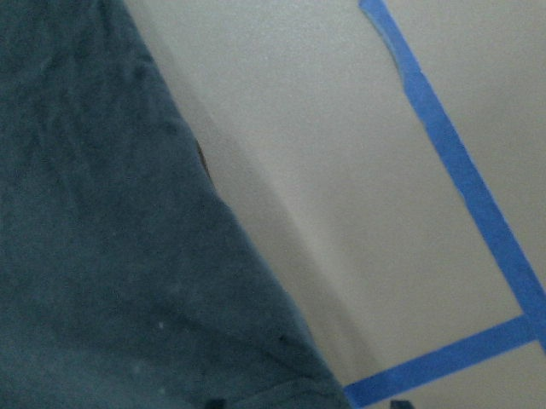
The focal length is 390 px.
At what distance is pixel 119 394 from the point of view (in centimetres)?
16.9

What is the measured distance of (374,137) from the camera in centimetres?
16.1

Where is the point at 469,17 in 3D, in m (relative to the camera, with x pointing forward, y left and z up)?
(0.158, -0.079, 0.075)

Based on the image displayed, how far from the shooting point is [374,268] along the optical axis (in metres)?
0.16

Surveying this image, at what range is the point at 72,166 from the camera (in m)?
0.18

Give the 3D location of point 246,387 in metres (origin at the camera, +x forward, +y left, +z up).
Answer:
(0.160, 0.011, -0.075)

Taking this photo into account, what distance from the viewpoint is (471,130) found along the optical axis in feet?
0.51

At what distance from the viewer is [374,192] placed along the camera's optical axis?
159 mm

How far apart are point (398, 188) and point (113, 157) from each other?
0.416ft

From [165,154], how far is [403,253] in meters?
0.11

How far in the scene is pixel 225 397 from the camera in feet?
0.53

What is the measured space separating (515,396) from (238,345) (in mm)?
105

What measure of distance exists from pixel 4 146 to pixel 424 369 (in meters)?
0.22

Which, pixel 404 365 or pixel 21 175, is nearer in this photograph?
pixel 404 365

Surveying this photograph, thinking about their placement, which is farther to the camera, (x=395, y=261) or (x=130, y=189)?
(x=130, y=189)

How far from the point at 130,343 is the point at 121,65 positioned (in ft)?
0.42

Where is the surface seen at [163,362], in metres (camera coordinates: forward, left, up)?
(0.167, 0.047, -0.068)

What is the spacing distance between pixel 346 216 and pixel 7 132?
0.17 meters

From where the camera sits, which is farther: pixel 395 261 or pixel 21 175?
pixel 21 175

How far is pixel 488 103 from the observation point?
15.4cm

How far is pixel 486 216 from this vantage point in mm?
150
